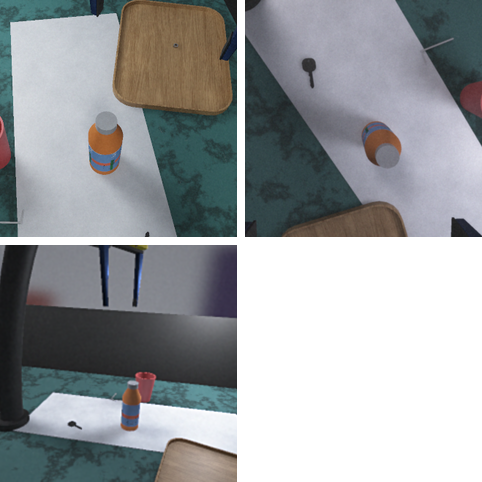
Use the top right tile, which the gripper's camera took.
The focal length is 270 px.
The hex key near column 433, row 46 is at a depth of 457 millimeters.
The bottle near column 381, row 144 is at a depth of 347 millimeters.
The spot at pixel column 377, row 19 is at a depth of 448 millimeters.
